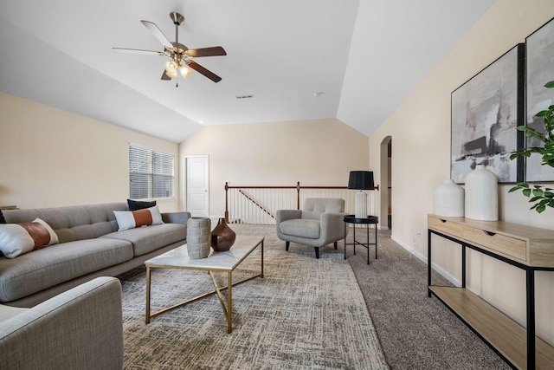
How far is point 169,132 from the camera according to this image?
6.27m

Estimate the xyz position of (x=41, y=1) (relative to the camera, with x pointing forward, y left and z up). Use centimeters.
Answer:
(229, 241, 188)

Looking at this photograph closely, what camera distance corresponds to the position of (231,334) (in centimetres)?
154

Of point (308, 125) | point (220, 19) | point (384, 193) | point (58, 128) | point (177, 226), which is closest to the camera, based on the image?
point (220, 19)

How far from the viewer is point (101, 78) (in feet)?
12.2

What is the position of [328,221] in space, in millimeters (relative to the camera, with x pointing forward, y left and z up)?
(3094, -713, -503)

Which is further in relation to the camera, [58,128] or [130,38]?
[58,128]

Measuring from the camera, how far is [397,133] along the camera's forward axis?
12.9 feet

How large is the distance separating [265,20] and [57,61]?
300 cm

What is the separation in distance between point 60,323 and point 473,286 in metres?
2.80

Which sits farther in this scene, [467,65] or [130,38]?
[130,38]

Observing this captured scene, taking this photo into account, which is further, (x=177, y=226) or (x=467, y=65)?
(x=177, y=226)

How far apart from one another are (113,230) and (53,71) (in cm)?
253

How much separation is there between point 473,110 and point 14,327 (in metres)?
3.03

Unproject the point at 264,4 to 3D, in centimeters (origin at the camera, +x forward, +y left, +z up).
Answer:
(241, 14, 194)

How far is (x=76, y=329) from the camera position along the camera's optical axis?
2.68 ft

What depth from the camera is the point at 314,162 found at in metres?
6.39

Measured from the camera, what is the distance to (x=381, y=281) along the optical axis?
7.86ft

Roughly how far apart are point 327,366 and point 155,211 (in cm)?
287

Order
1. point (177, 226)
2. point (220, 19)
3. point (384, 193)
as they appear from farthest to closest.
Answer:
point (384, 193) > point (177, 226) > point (220, 19)

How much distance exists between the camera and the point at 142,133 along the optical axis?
18.8 ft

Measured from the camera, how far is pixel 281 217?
3529 millimetres

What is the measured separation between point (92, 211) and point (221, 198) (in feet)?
13.5
